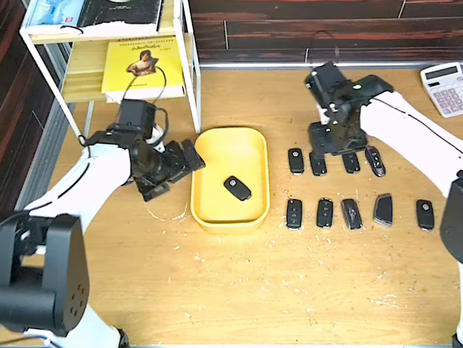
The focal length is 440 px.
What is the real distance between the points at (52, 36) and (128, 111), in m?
0.23
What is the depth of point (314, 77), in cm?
75.5
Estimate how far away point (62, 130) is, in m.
1.12
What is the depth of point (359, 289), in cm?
85.8
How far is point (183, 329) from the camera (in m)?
0.81
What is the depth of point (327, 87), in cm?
74.4
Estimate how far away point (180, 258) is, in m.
0.89
